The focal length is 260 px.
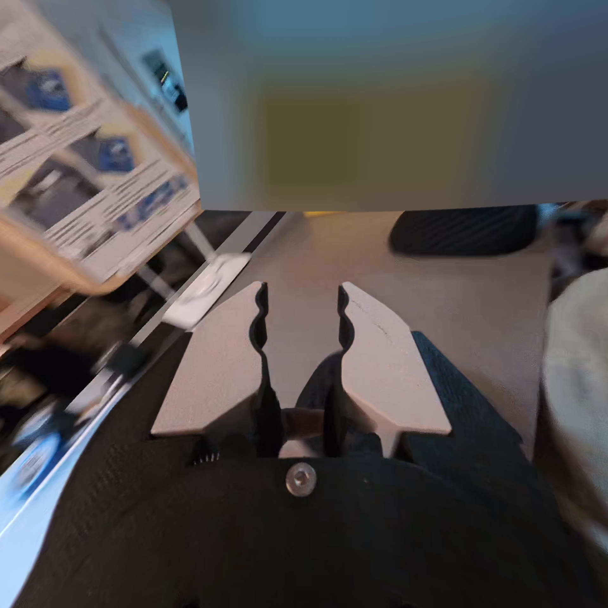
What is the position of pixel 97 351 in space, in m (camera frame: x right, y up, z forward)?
(-1.876, -0.427, 2.316)

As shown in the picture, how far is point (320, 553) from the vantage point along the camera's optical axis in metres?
0.041

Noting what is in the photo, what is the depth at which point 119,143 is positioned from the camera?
0.476m

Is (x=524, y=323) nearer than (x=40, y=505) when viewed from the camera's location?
Yes

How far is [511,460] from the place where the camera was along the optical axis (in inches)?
2.19

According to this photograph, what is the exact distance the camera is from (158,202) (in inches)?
20.16

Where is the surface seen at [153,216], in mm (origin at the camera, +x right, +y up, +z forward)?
(-298, 173, 507)

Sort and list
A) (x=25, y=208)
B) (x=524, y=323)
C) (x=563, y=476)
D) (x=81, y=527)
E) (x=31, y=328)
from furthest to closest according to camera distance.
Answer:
(x=31, y=328)
(x=25, y=208)
(x=524, y=323)
(x=563, y=476)
(x=81, y=527)

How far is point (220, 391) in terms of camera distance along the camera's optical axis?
7.1cm

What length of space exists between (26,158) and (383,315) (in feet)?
1.998

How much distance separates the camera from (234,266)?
64.1 cm

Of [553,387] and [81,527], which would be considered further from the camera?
[553,387]

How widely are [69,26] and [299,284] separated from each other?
17.846 feet

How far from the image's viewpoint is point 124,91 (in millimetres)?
3801

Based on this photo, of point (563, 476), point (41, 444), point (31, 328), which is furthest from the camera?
point (31, 328)

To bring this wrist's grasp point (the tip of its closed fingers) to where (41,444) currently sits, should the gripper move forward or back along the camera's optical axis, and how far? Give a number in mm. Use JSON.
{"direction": "forward", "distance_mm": 324}

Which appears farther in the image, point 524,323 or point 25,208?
point 25,208

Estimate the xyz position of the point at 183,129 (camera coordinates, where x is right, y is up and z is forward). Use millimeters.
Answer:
(-2109, 3055, 4454)

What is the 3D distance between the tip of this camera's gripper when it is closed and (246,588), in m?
0.118

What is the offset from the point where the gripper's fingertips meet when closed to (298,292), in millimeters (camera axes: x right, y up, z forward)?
(-9, 10, 313)

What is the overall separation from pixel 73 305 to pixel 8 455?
4.107ft

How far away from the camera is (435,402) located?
0.068 meters

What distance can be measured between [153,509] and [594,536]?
10.91 inches

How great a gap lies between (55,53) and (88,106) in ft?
0.261

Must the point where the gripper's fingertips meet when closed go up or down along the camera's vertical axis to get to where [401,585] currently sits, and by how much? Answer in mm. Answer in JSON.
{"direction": "down", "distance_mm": 51}

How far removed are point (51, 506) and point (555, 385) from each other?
0.539 meters

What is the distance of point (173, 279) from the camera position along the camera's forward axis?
2784 millimetres
